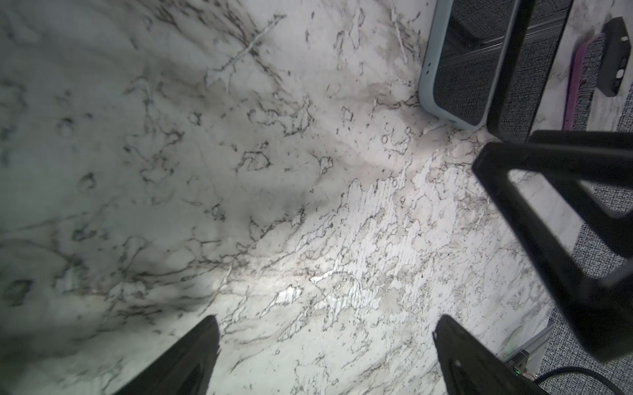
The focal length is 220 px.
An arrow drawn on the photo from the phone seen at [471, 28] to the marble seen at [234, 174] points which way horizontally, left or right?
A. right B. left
B.

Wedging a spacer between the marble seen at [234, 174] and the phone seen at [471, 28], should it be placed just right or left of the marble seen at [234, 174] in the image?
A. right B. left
A.

